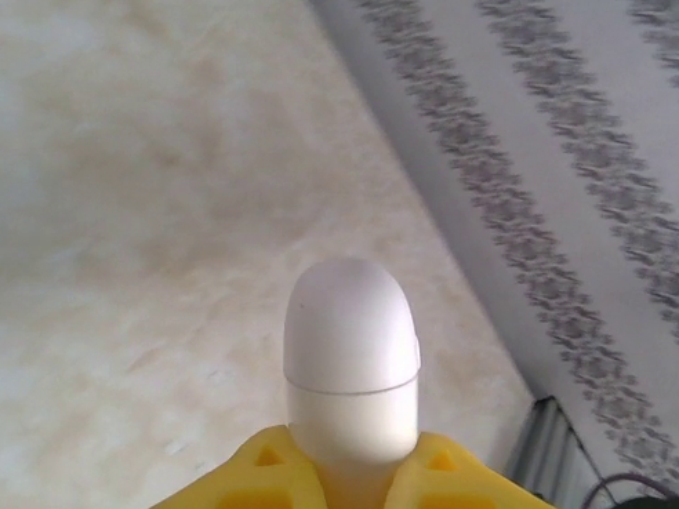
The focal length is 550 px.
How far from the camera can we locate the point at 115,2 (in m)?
0.405

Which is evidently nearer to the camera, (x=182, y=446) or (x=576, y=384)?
(x=182, y=446)

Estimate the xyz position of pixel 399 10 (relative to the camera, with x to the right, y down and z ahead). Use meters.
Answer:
(0.082, -0.332, 0.744)

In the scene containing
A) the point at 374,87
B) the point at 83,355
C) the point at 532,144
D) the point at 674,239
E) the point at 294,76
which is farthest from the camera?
the point at 374,87

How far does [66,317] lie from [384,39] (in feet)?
2.067

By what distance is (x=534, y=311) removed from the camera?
0.721m

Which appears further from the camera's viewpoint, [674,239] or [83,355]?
[674,239]

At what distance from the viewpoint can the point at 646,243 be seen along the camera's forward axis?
64.5 centimetres

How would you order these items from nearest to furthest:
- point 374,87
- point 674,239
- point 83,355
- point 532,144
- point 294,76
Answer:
point 83,355 → point 294,76 → point 674,239 → point 532,144 → point 374,87

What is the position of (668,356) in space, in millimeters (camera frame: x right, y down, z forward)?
(406, 126, 652)

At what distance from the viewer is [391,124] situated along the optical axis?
0.775 m

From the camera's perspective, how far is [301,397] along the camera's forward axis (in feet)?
0.261

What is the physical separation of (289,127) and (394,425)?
46.6 cm

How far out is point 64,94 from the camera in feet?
1.066

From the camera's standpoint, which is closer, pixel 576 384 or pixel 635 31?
pixel 635 31

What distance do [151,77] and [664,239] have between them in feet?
1.919

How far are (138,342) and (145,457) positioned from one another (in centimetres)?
5.9

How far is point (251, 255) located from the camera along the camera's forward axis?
385mm

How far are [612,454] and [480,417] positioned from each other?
29.7 centimetres

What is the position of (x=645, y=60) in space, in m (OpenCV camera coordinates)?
(0.350, -0.223, 0.616)

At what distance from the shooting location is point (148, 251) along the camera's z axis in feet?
1.035

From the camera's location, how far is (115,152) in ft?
1.095

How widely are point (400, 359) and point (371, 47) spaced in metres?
0.757
